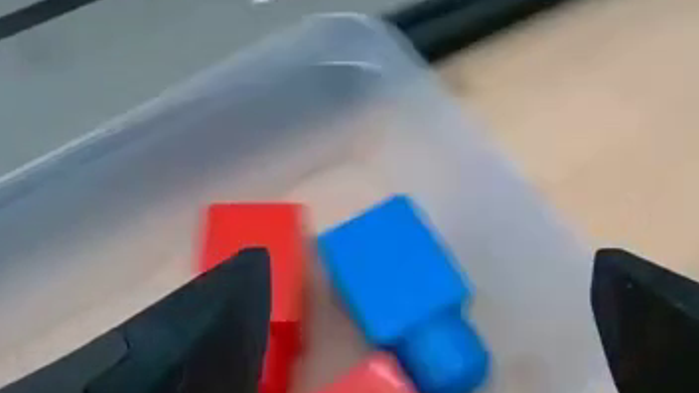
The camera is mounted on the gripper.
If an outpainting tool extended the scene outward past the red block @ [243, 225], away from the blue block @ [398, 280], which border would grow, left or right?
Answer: Left
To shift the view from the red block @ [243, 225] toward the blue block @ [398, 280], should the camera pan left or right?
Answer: Right
